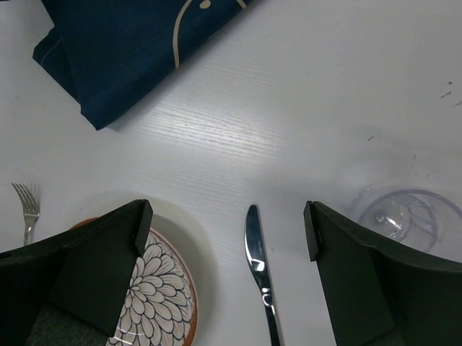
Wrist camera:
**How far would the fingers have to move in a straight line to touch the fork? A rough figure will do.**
372 millimeters

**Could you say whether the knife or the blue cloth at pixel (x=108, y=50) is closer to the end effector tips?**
The knife

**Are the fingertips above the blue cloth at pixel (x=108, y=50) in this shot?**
No

